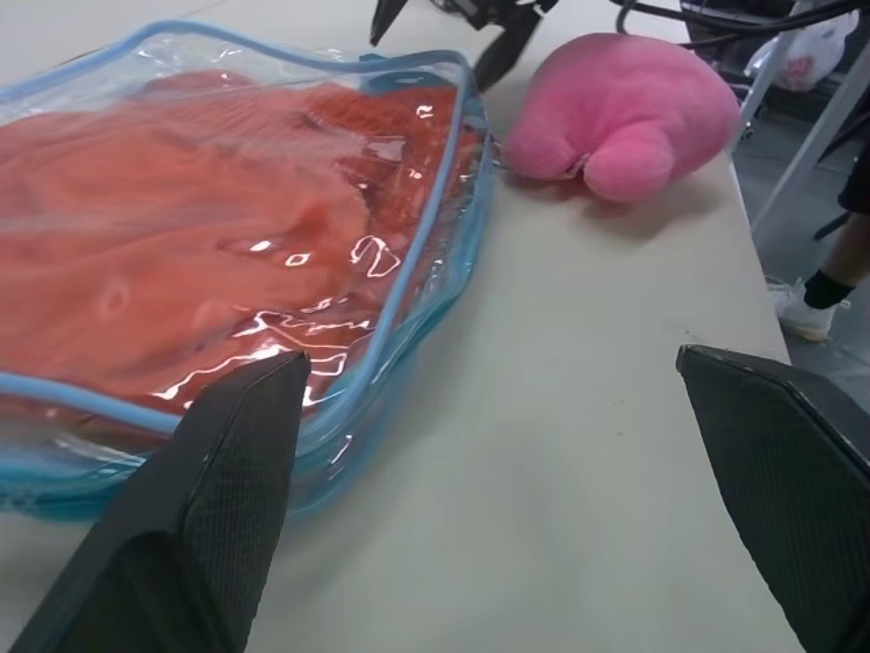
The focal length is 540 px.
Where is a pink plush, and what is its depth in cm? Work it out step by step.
Pixel: (627, 108)
Edges: (528, 90), (726, 146)
Apparent size = sqrt((726 - 528)**2 + (146 - 90)**2) = 206 px
True size ~ 9.9 cm
Depth = focal length * true size / apparent size = 540 * 9.9 / 206 = 26.0 cm
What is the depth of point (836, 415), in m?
0.07
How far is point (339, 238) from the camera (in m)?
0.18
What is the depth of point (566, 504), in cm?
13.8
